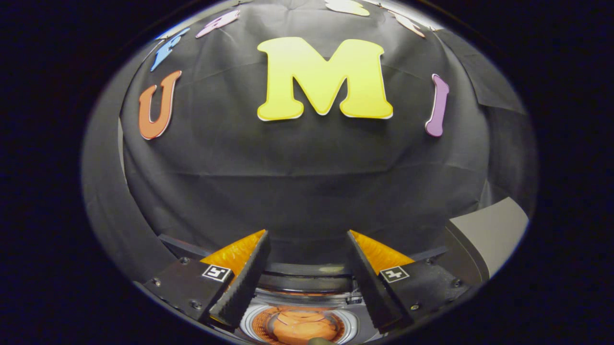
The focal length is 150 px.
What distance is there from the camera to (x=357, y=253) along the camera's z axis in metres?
0.103

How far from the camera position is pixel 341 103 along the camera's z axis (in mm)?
353

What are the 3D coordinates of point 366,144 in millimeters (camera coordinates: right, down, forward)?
(155, -96, 406)

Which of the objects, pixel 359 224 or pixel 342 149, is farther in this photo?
pixel 359 224

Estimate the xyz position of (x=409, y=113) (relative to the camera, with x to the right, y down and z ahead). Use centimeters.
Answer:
(30.4, -21.5, 36.9)

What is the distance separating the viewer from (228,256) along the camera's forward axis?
0.290 ft

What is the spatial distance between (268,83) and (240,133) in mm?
174

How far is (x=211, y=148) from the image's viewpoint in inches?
15.34

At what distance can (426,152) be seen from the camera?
1.389 feet

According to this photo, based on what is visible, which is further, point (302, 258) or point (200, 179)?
point (302, 258)

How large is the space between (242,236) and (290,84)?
2.072ft

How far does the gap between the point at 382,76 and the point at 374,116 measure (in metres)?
0.151

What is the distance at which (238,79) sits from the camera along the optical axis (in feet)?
1.034

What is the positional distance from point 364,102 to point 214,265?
1.485 feet

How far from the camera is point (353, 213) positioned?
49.8cm

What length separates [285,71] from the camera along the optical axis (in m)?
0.311

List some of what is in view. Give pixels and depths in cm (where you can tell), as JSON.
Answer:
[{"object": "grey panel", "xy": [484, 235]}, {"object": "folded-back washing machine lid", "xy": [307, 280]}, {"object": "black cloth wall", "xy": [307, 192], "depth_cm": 45.6}, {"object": "clothes", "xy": [300, 328]}]

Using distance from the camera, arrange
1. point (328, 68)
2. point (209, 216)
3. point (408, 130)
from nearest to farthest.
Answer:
1. point (328, 68)
2. point (408, 130)
3. point (209, 216)
